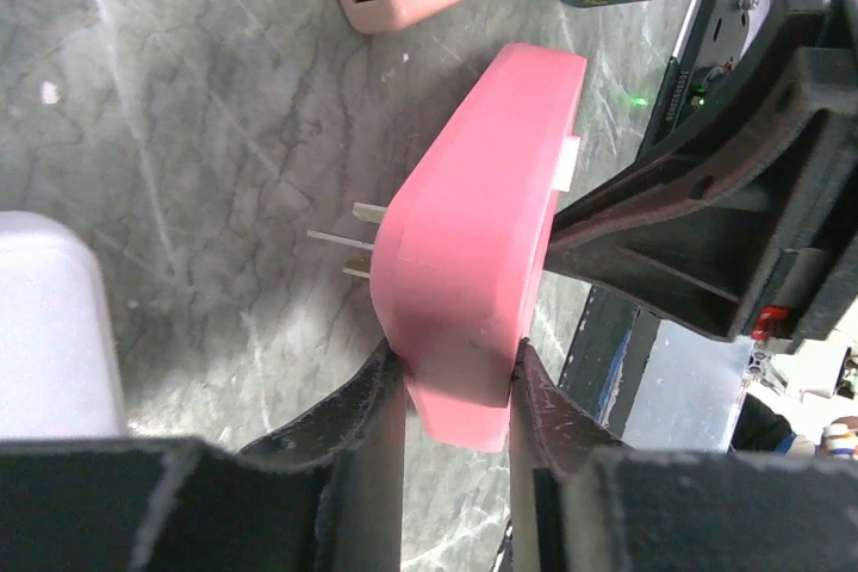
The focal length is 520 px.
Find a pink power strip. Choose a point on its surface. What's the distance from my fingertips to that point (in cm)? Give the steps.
Where the fingertips would meet: pixel (464, 349), depth: about 14.9 cm
Pink power strip: pixel (464, 231), depth: about 9.6 cm
Forward = object depth - fingertip depth = 9.6 - 14.9 = -5.3 cm
Right of the fingertips: about 0.2 cm
Down from the fingertips: about -2.8 cm
Straight-line distance = sqrt(forward^2 + right^2 + down^2) = sqrt((-5.3)^2 + 0.2^2 + (-2.8)^2) = 6.0 cm
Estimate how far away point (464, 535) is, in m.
0.262
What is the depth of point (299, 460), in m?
0.067
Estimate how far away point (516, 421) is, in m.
0.107
